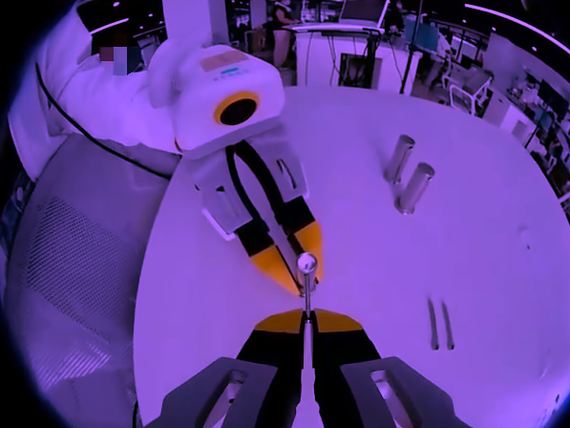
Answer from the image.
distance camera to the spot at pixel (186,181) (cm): 26
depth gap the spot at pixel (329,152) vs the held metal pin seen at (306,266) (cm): 15
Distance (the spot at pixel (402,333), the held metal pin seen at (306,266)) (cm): 12
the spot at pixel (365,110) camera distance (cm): 35
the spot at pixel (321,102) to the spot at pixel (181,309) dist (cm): 42
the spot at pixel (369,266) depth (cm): 18
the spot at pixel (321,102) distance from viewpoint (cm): 37
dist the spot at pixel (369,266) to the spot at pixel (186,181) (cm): 25
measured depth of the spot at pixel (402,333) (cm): 13
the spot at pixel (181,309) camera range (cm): 16
